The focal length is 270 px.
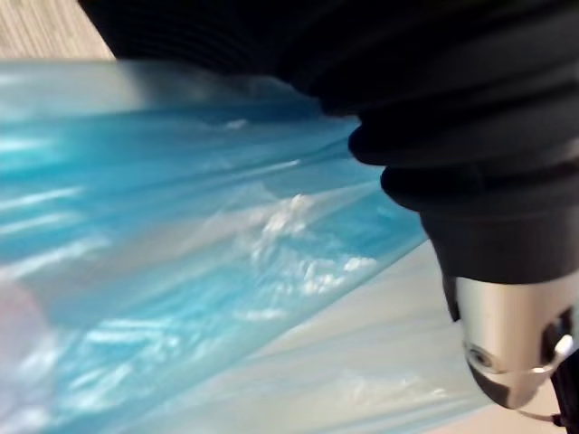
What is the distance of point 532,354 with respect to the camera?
22.4 cm

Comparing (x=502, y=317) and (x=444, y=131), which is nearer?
(x=444, y=131)

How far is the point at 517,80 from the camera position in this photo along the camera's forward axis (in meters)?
0.12

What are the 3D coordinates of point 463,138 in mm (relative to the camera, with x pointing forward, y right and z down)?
(134, 82, -43)

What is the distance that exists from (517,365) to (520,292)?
0.298ft

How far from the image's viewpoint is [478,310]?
0.22m

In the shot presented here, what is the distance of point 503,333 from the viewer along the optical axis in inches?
8.66

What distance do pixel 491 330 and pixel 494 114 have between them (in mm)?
181

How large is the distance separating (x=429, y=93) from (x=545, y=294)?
0.548 ft

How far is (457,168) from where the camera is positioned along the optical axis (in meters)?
0.16

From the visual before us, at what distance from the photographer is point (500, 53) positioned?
0.11 meters

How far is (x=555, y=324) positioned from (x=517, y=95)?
187 mm

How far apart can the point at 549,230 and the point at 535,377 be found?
0.16 metres

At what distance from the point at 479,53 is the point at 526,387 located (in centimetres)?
28.8

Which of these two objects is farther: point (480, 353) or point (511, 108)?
point (480, 353)

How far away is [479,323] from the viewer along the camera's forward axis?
22.7 centimetres

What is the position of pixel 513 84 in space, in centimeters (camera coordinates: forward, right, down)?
(11.8, 9.4, -6.1)

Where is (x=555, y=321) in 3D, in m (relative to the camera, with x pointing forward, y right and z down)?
(0.206, 0.196, 0.072)

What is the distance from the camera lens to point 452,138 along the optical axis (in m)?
0.14

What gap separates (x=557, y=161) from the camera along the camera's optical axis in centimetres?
13.5
